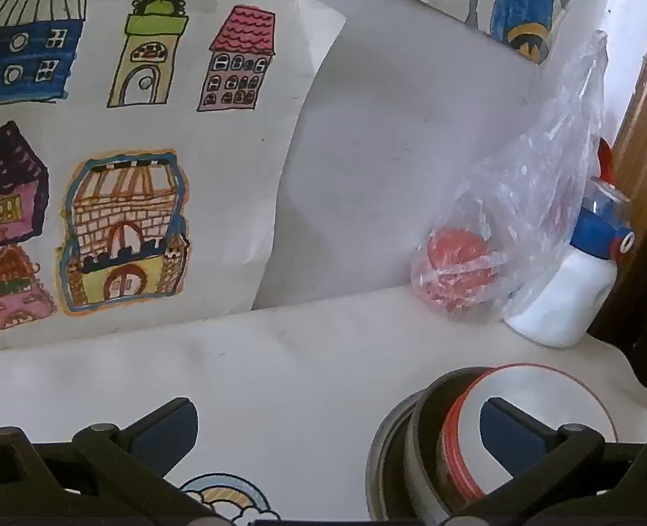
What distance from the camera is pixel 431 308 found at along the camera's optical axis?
1.260 feet

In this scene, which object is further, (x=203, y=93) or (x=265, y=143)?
(x=265, y=143)

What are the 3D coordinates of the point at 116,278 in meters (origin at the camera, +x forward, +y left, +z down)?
(0.246, 0.126, 0.008)

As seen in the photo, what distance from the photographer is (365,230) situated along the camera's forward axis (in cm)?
35.2

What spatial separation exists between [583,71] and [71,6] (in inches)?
13.09

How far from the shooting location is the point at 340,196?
0.320 m

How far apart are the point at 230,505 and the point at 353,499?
0.211 feet

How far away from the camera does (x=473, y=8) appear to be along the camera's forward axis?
0.282m

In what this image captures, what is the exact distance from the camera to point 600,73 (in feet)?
0.883

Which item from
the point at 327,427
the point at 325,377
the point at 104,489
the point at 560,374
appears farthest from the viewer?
the point at 325,377

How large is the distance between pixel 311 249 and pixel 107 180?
160mm

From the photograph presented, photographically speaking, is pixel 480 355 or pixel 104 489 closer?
pixel 104 489

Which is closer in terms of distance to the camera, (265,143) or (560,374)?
(560,374)

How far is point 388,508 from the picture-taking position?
172mm

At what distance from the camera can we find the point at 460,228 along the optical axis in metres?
0.363

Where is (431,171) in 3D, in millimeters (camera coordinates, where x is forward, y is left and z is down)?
(358, -90, -78)

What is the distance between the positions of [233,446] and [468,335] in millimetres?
230

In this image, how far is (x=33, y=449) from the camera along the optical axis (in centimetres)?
7.3

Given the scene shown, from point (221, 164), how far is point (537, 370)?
0.698 feet

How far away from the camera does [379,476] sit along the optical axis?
187mm

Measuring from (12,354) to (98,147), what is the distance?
0.138m

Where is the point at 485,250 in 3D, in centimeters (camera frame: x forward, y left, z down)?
(34.2, -13.1, -1.2)

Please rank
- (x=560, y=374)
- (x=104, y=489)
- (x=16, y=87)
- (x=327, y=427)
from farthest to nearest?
(x=327, y=427) → (x=560, y=374) → (x=16, y=87) → (x=104, y=489)
